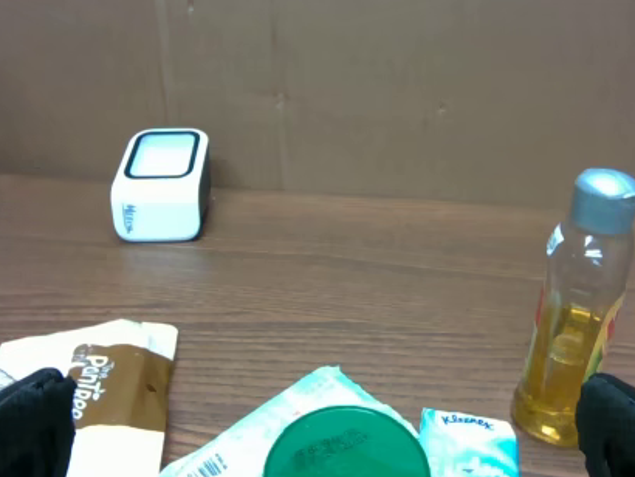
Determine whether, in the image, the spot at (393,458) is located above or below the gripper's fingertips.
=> Below.
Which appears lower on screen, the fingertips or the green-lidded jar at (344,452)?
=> The green-lidded jar at (344,452).
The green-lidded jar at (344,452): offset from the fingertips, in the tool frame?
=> Right 0.002 m; down 0.091 m; forward 0.063 m.
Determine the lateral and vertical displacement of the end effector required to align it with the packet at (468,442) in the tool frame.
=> Right 0.070 m; down 0.154 m.
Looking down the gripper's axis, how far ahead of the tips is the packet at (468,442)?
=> 0.123 m.
